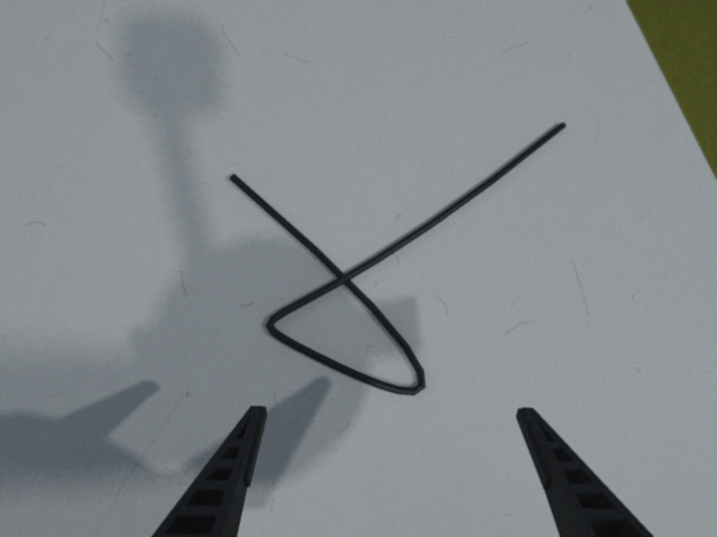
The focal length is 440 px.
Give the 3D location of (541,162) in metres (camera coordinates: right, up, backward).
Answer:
(0.106, 0.062, -0.257)

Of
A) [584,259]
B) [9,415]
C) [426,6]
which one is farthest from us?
[426,6]

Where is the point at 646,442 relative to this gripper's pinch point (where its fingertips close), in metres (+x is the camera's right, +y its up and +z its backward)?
(0.139, -0.043, -0.085)

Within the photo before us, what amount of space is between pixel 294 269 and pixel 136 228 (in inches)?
2.98

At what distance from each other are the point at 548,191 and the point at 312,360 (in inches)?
6.45

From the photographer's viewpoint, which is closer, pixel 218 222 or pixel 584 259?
pixel 218 222

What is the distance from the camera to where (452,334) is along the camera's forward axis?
223 mm

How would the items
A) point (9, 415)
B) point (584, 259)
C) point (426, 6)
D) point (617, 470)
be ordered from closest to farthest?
point (9, 415), point (617, 470), point (584, 259), point (426, 6)

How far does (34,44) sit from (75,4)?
0.099 feet

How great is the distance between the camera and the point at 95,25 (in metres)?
0.226

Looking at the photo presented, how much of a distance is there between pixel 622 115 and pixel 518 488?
230mm

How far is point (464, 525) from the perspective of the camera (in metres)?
0.203

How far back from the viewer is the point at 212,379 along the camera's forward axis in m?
0.198

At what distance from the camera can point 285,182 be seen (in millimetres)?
225

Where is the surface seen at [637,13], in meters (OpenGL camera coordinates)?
(0.865, 0.791, -1.365)

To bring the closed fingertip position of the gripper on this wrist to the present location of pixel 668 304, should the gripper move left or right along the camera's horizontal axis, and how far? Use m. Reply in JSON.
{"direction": "right", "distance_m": 0.165}

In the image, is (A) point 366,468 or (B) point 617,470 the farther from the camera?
(B) point 617,470

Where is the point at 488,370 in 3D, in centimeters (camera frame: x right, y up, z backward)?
(6.5, -5.1, -22.2)

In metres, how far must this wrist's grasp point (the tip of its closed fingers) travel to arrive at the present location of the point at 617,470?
0.154

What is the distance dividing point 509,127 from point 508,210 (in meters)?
0.052

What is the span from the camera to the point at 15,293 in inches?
7.53

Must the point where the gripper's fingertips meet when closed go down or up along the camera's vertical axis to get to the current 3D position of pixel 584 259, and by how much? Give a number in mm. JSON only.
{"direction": "up", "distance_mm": 52}

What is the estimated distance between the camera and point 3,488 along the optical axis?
17.4 cm

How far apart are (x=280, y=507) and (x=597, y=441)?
6.29 inches

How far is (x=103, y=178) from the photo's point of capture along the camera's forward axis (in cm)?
20.9

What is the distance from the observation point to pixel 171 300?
0.663 feet

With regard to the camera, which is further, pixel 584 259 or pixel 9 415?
pixel 584 259
